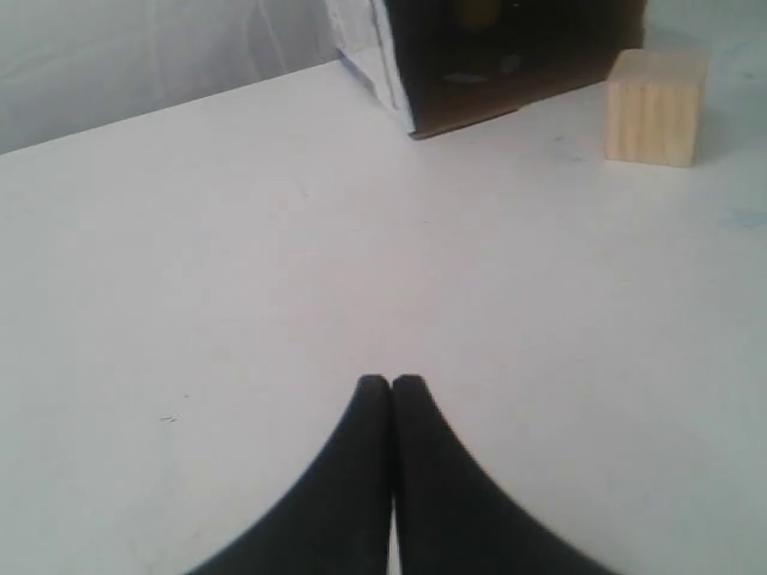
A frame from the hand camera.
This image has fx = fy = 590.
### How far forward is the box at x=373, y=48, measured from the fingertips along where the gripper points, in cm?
43.5 cm.

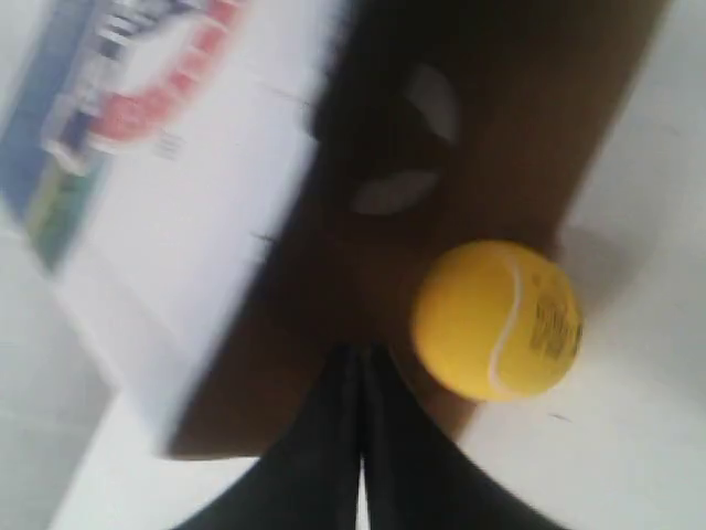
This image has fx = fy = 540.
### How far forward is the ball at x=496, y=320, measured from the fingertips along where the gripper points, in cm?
5.1 cm.

